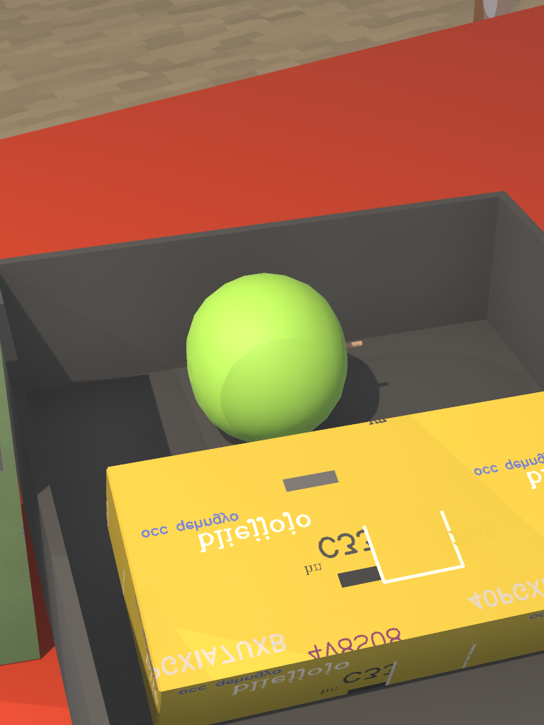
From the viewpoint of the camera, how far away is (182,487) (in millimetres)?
511

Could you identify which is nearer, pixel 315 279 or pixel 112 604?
pixel 112 604

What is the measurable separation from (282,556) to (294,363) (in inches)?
4.50

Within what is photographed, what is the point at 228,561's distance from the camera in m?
0.494

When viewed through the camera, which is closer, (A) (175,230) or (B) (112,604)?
(B) (112,604)

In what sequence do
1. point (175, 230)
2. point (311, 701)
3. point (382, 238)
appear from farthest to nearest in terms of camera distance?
1. point (175, 230)
2. point (382, 238)
3. point (311, 701)

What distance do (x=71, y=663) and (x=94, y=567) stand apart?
119mm

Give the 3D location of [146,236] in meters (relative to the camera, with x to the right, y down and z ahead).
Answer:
(-0.073, -0.074, 0.807)

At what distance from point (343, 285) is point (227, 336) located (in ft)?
0.377

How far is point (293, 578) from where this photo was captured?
0.492 metres

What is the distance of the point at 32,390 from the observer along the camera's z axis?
669 millimetres

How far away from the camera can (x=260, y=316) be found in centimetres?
59.1

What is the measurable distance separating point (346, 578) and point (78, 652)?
11.0cm

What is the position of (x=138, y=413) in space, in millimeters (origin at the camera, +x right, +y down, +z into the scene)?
(-63, 24, 654)

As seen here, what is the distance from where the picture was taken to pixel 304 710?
0.502 metres

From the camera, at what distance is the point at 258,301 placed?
0.595 metres

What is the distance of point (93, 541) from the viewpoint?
578 millimetres

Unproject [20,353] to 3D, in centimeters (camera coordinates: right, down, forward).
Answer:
(-12.0, -0.4, 65.6)

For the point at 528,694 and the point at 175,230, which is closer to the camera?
the point at 528,694

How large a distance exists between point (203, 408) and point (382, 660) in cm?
16.5

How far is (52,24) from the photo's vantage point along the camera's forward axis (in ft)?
12.134

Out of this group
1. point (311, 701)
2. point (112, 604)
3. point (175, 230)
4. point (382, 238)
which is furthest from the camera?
point (175, 230)

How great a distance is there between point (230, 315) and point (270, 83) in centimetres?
44.4
